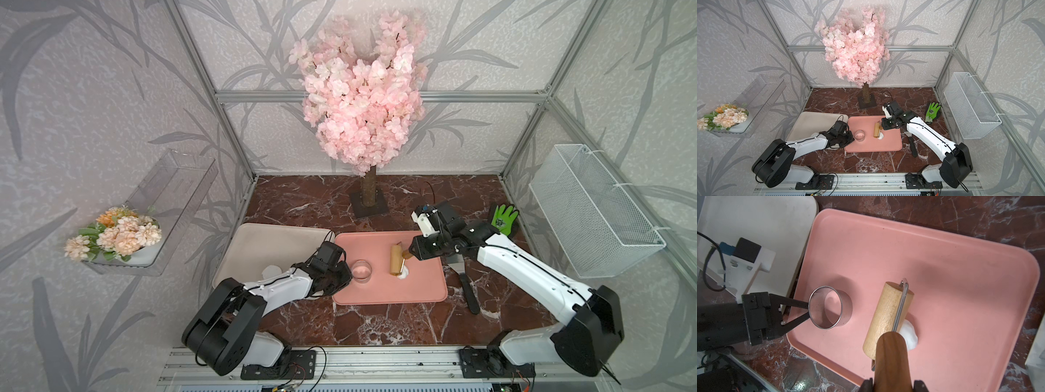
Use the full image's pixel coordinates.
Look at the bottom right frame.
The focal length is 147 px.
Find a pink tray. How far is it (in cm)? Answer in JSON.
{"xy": [960, 278], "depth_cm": 22.5}
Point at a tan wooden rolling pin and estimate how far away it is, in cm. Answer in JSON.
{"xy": [887, 315], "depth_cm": 17.6}
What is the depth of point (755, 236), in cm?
35.4
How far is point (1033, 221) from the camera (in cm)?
20.2
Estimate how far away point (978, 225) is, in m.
0.222
